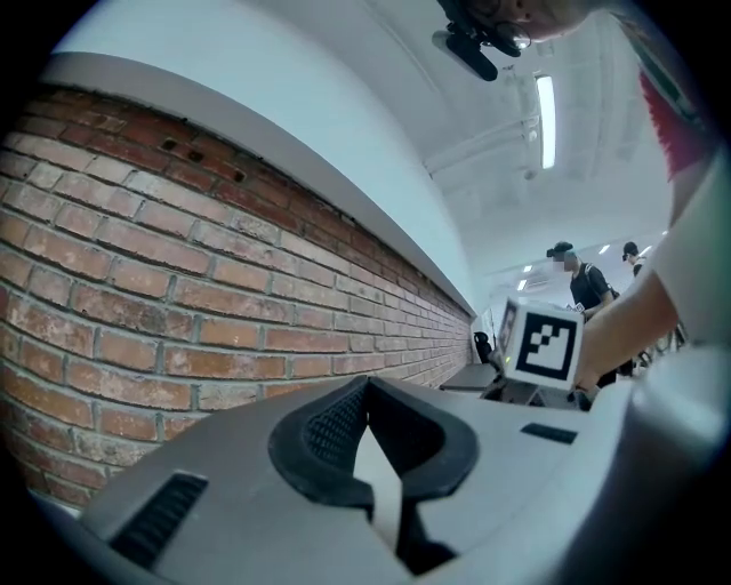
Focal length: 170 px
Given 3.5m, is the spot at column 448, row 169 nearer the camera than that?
yes
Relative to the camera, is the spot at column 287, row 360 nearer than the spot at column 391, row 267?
yes
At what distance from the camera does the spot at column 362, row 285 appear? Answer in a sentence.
Measured from the camera, the spot at column 362, row 285 is 0.602m away.
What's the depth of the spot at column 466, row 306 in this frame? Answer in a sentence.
The range from the camera to the spot at column 466, row 306 is 1.897m.
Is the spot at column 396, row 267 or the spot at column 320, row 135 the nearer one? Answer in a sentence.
Of the two, the spot at column 396, row 267 and the spot at column 320, row 135, the one nearest the camera is the spot at column 320, row 135.
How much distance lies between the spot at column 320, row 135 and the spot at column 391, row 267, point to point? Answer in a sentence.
The estimated distance from the spot at column 391, row 267 to the spot at column 320, row 135 is 0.579m.
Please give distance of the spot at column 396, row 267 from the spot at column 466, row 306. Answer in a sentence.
The vector from the spot at column 396, row 267 to the spot at column 466, row 306 has a length of 1.522m.
